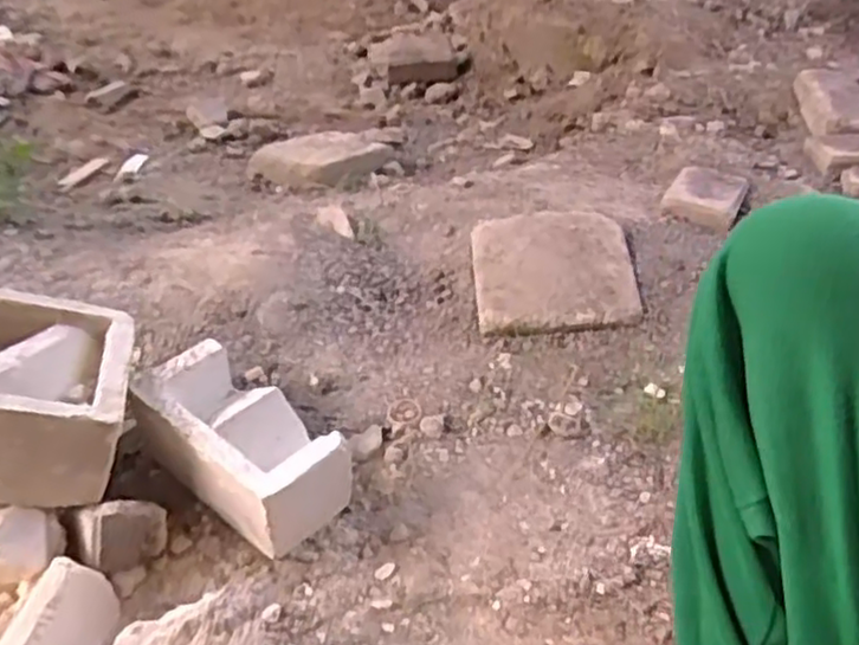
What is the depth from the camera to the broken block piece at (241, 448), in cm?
77.9
